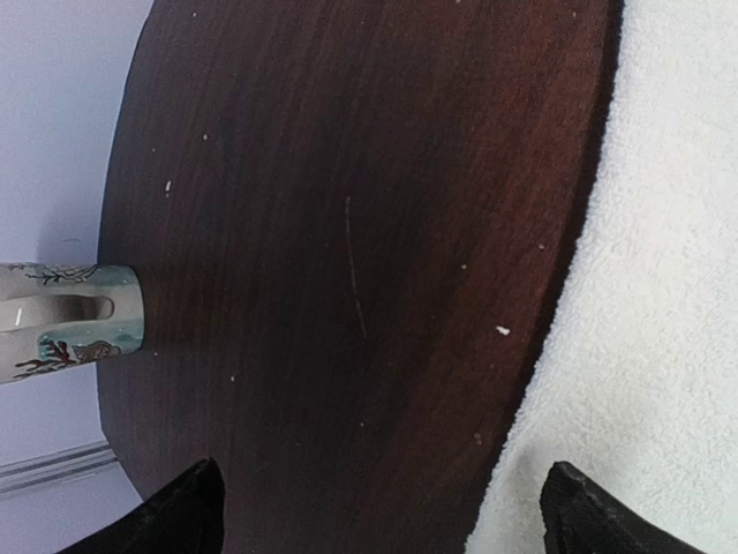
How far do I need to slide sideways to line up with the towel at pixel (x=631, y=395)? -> That's 71 mm to the right.
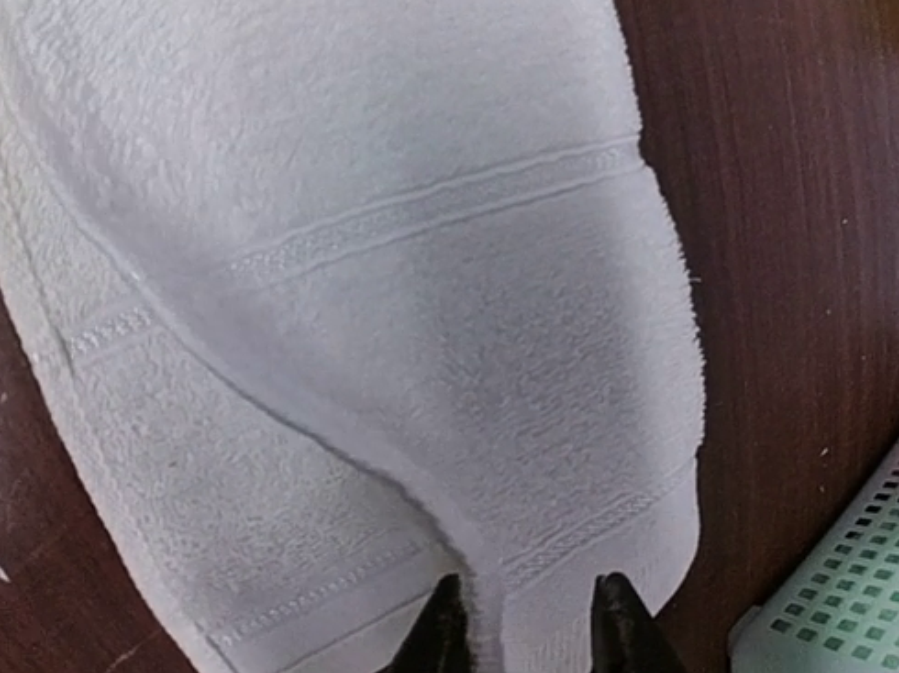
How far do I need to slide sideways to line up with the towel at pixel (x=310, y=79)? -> That's 39 mm to the left.
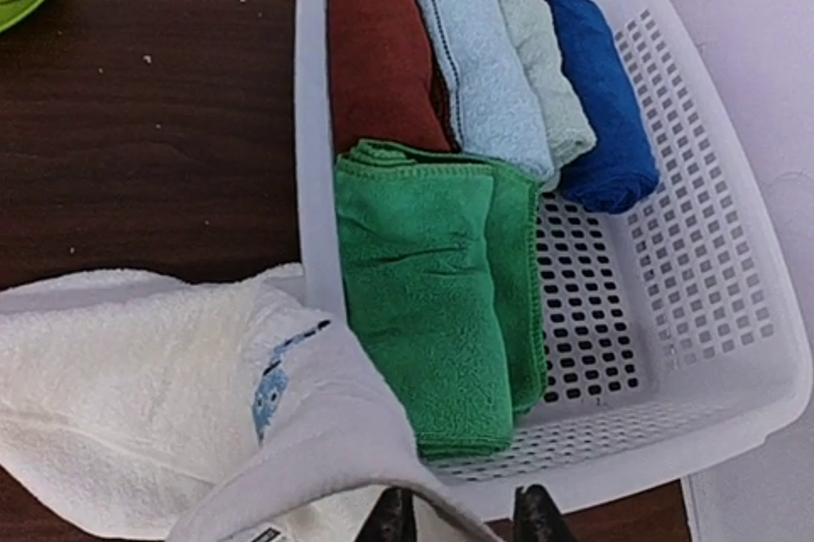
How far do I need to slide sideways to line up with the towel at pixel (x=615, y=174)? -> That's 93 mm to the right.
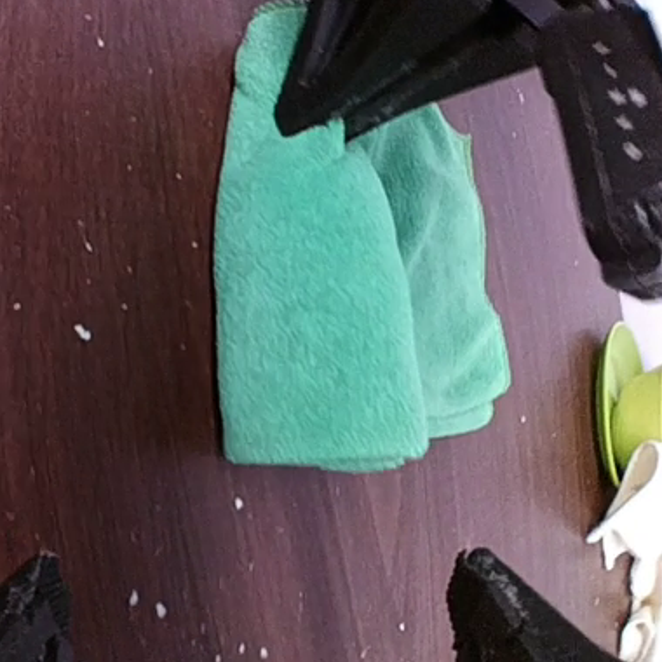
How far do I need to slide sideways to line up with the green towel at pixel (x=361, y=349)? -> That's 26 mm to the right.
